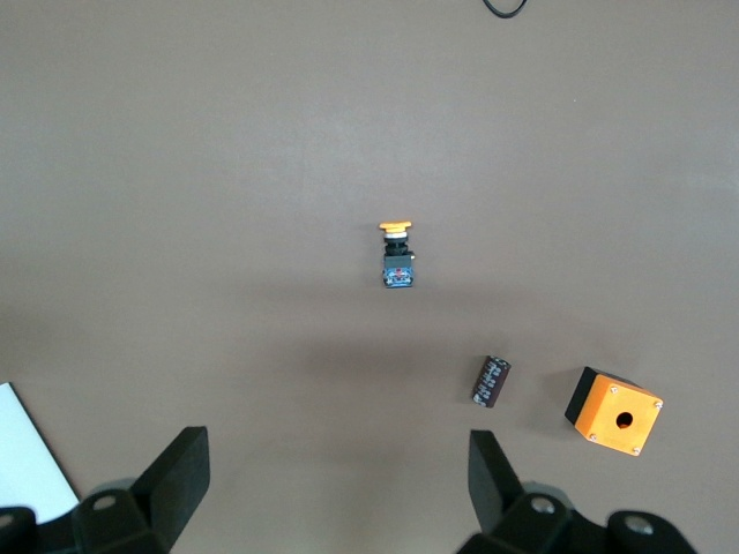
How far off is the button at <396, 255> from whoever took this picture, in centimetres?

54.3 centimetres

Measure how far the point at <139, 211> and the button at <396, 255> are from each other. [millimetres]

328 millimetres

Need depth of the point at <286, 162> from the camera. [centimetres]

55.0 centimetres

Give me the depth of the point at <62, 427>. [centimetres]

60.3 centimetres

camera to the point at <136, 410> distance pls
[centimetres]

59.9 centimetres

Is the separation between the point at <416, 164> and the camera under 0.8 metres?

yep

